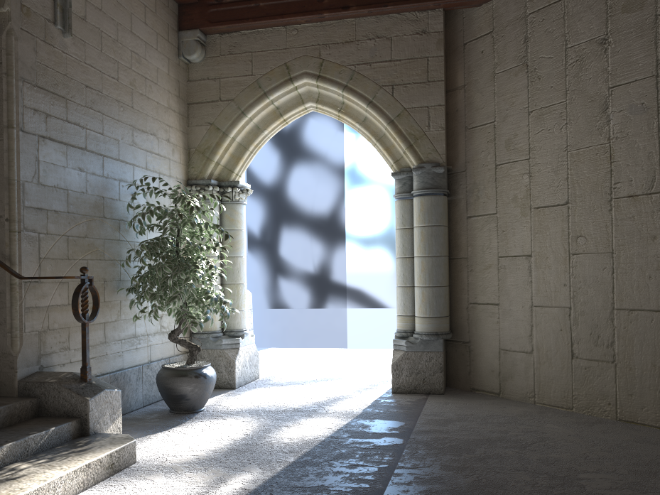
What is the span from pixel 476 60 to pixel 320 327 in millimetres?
7133

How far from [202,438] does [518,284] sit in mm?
2413

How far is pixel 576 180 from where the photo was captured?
408cm

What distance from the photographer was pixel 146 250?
13.1 feet

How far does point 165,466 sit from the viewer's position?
2.99 metres

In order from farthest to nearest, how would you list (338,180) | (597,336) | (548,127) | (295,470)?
(338,180)
(548,127)
(597,336)
(295,470)

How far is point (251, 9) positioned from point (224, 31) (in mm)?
309

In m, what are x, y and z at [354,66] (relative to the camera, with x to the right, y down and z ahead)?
(0.19, -1.42, 5.03)

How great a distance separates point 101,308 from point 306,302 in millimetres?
3179

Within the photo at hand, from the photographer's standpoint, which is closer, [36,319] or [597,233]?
[36,319]

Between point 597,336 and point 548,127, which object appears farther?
point 548,127

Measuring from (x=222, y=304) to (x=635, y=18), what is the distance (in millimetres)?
3065

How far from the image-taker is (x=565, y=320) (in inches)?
162

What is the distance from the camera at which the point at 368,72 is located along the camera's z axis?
16.4 feet

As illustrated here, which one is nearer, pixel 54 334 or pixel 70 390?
pixel 70 390

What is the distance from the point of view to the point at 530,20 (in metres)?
4.44

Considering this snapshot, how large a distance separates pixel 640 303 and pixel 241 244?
3125 mm

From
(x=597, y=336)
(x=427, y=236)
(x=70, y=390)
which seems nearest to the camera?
(x=70, y=390)

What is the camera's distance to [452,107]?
16.7ft

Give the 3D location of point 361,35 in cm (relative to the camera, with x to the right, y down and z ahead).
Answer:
(25, -166, 503)

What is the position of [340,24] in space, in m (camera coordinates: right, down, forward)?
(0.08, -1.76, 5.07)

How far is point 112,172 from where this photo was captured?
4217 mm

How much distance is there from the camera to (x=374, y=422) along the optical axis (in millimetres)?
3836
